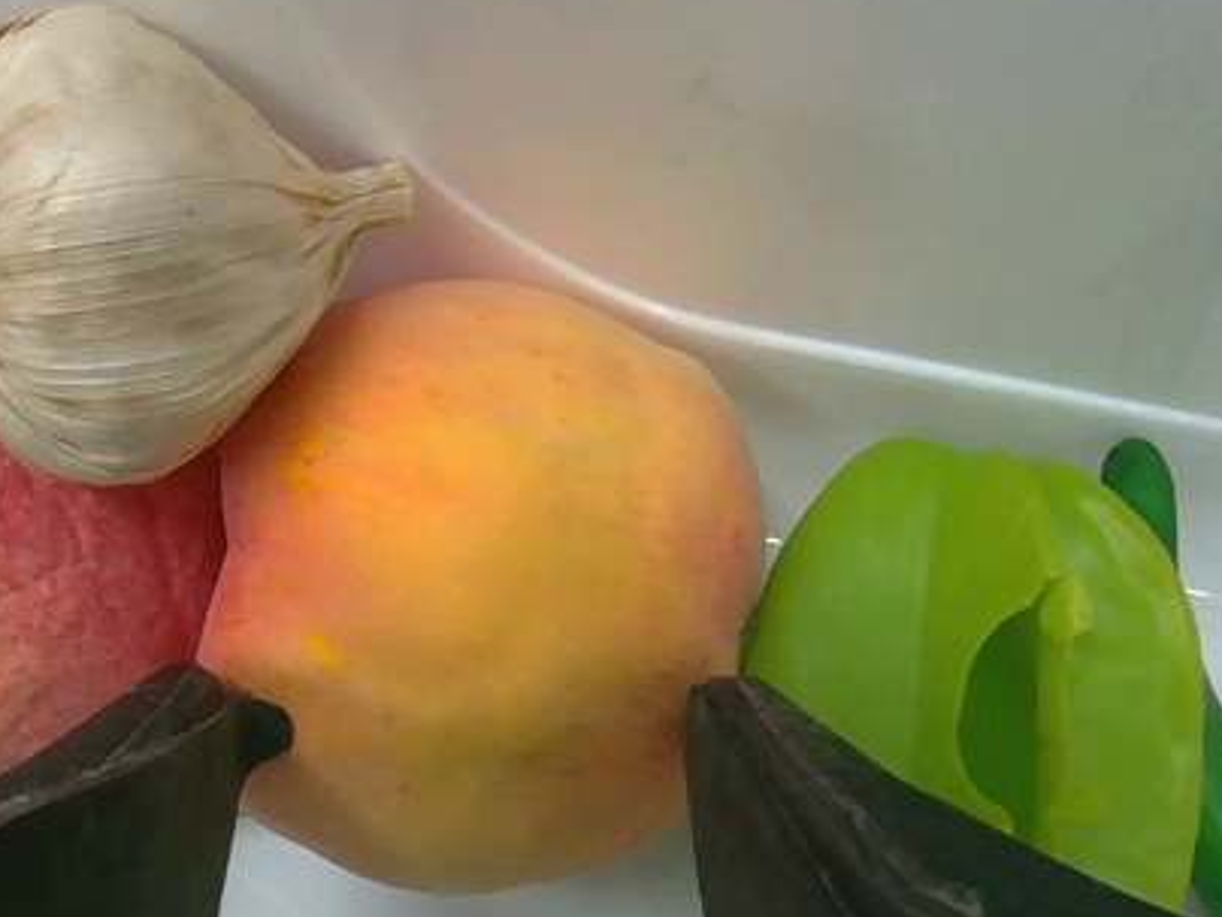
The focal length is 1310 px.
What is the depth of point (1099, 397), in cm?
18.5
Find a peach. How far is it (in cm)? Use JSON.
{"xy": [488, 582], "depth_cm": 14.0}
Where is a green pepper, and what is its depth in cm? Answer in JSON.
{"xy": [978, 621], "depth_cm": 13.9}
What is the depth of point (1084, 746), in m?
0.138
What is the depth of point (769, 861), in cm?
10.9
